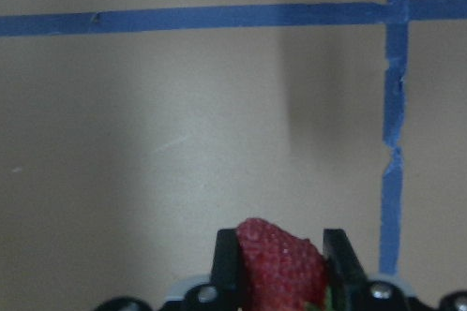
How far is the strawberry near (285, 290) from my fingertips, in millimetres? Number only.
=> 30
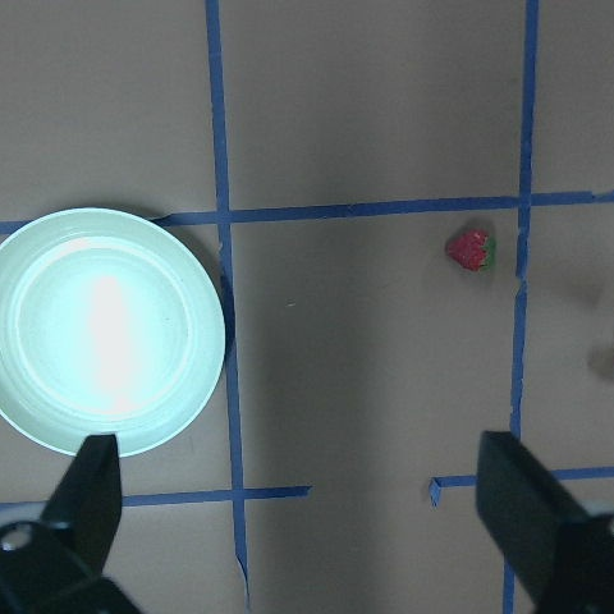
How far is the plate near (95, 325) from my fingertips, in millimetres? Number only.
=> 348
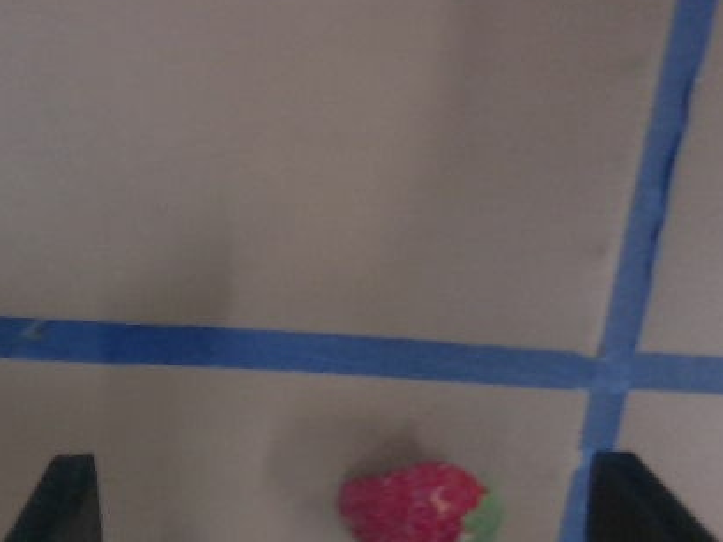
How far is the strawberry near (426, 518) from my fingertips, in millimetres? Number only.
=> 31
